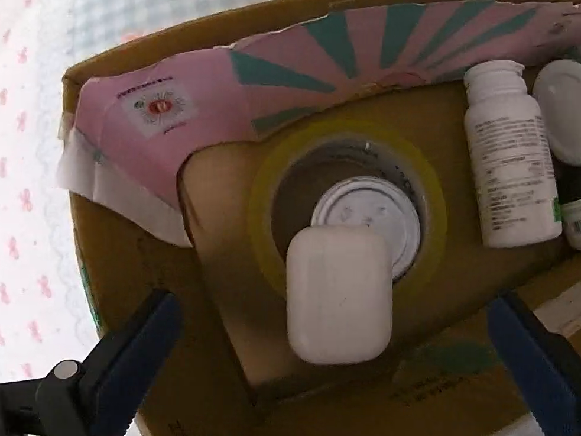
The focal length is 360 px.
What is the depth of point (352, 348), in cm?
13.5
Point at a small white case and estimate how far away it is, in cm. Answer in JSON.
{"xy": [337, 267], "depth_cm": 13.9}
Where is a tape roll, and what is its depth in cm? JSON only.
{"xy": [380, 152], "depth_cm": 16.2}
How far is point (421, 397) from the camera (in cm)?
13.0
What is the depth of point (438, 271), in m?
0.184
